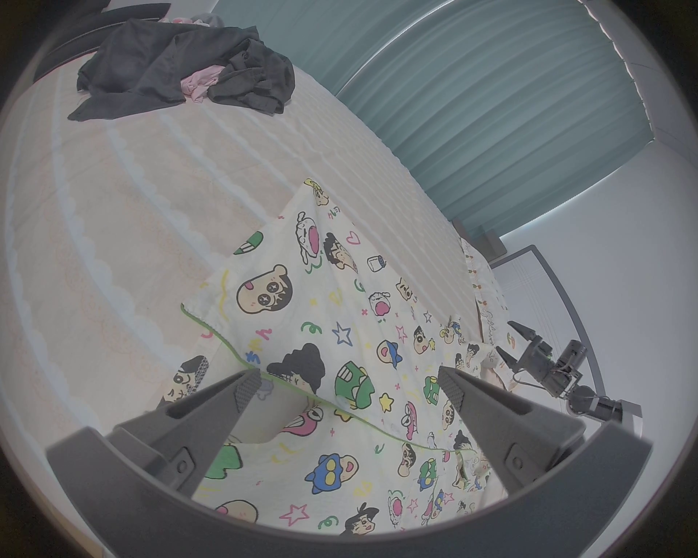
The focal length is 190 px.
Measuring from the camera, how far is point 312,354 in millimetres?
162

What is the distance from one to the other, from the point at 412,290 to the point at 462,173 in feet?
4.318

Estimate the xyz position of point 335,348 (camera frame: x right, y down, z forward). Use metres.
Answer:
(-0.013, 0.069, 0.180)

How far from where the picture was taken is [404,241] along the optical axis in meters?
0.423

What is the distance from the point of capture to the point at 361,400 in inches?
6.68

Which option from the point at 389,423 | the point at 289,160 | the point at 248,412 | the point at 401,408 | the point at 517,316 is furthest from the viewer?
the point at 517,316

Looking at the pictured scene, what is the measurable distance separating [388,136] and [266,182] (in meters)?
1.290

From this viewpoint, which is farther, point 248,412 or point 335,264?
point 335,264

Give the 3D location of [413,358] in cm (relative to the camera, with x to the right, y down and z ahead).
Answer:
(9.6, 11.6, 25.5)

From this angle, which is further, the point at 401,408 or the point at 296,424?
the point at 401,408

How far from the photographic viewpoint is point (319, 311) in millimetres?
186

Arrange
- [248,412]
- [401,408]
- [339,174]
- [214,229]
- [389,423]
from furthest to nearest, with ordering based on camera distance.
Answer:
1. [339,174]
2. [401,408]
3. [389,423]
4. [214,229]
5. [248,412]

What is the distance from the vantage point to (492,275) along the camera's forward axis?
82.9 centimetres

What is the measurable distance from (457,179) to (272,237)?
1501 millimetres

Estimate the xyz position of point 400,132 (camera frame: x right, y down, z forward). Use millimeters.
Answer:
(359, -998, 1055)

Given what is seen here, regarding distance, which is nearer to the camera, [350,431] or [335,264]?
[350,431]

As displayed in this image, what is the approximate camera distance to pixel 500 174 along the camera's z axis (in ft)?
3.370

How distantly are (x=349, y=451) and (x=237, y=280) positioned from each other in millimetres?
186

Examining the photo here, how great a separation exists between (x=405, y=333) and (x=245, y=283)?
22.5 cm

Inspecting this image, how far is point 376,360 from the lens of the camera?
0.207m

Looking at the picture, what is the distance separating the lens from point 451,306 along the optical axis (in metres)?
0.472

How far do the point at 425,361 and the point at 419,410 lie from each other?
77 mm

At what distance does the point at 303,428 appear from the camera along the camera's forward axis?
11.9 cm
